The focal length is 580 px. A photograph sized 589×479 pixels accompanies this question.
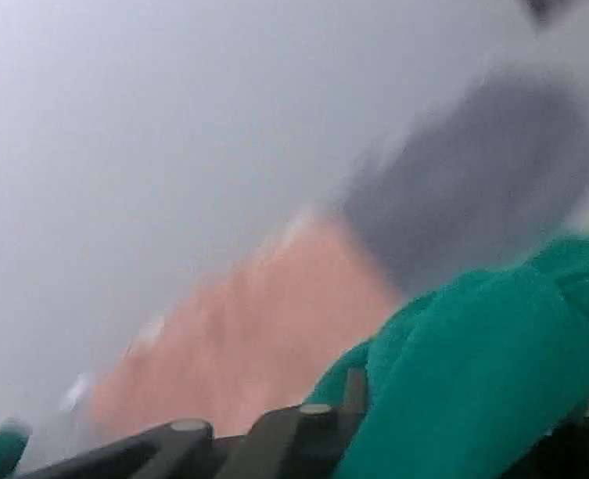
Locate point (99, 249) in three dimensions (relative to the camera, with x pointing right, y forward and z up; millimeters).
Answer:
(-468, 1340, -21)

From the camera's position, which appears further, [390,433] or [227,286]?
[227,286]

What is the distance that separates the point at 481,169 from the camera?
0.926 feet

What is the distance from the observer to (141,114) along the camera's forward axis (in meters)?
1.27

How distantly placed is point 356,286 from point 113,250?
1.16 metres

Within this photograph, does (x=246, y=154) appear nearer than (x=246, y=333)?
No

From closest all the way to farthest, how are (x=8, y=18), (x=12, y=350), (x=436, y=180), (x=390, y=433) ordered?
(x=390, y=433) → (x=436, y=180) → (x=8, y=18) → (x=12, y=350)

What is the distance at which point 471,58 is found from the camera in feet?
4.49

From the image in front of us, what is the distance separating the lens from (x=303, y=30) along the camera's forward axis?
1276mm

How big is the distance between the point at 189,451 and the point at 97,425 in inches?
11.80

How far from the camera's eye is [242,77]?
4.218ft

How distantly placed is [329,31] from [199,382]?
1.13 meters

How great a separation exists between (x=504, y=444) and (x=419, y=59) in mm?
1384

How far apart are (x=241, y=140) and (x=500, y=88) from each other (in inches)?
41.27

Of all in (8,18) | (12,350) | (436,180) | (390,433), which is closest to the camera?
(390,433)

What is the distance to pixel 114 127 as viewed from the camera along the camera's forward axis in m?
1.27

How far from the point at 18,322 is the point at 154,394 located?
1194 mm

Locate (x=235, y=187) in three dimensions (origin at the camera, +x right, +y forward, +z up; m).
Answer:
(-0.140, 1.360, 0.122)

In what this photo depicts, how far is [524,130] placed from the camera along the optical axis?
28.1 centimetres

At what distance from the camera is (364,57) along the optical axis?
1.32 meters

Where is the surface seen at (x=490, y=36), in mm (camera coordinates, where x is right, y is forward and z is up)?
(486, 1358, 522)

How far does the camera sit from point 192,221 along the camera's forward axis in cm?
136.6

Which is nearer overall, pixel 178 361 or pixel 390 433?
pixel 390 433
